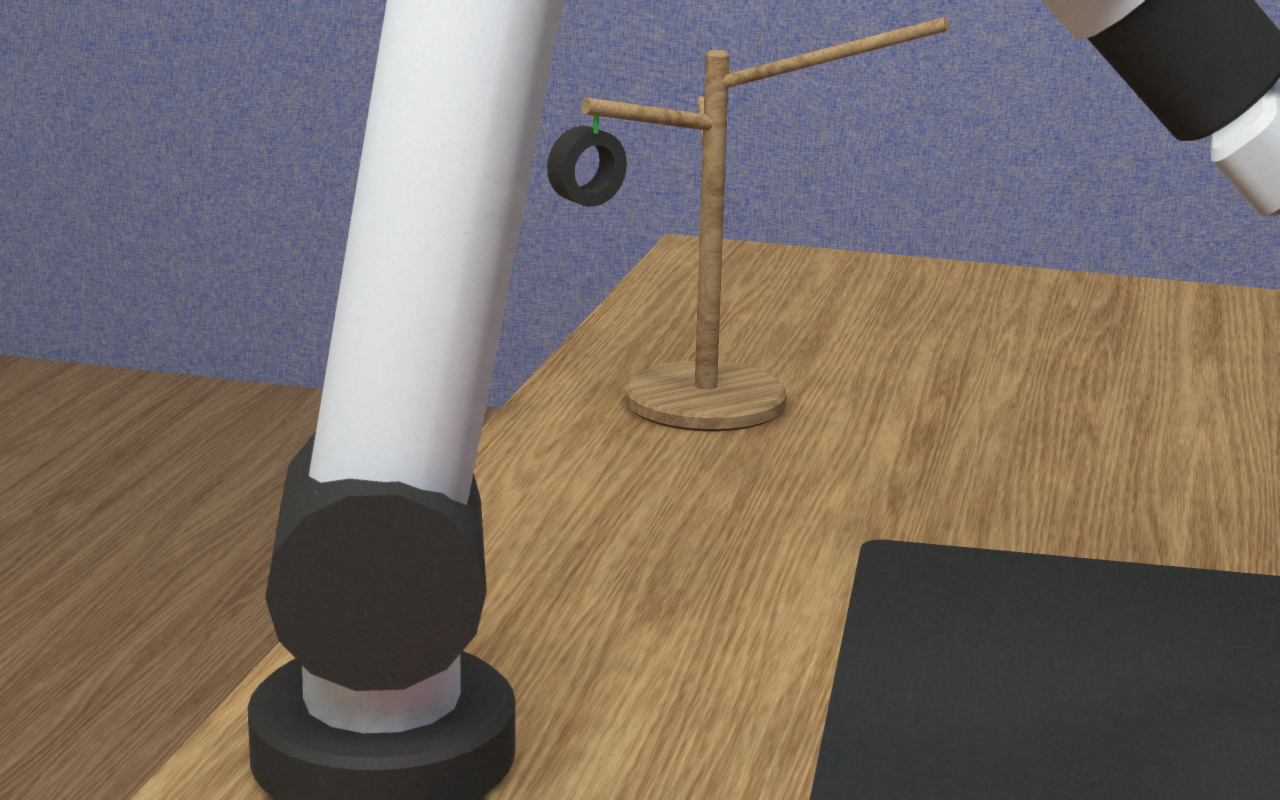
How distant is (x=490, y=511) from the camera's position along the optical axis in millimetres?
1311

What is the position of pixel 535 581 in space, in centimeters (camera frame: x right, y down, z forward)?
(-6.0, 10.5, 121.6)

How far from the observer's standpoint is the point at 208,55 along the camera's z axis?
406.3 centimetres

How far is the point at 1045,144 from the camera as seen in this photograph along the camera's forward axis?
3.745 m

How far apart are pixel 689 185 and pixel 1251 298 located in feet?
7.258

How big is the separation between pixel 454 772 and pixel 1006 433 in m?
0.617

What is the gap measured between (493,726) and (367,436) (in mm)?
157

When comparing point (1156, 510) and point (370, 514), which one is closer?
point (370, 514)

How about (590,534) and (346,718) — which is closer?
(346,718)

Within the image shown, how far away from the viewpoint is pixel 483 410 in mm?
950

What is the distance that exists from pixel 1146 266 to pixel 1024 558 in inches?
103.30

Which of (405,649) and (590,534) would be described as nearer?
(405,649)

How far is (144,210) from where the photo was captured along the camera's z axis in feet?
13.796

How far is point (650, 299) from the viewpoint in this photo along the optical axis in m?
1.734

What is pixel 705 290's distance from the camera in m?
1.465

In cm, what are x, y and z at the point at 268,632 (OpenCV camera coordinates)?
(-56.6, 35.4, 321.5)

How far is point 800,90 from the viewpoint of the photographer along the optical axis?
381.5 cm

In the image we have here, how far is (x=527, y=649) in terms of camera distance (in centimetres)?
113.5

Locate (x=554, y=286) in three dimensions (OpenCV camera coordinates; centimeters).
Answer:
(-16.4, -21.8, 405.3)

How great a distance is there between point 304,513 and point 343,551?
2.4 cm

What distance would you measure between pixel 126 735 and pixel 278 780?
2.032 meters
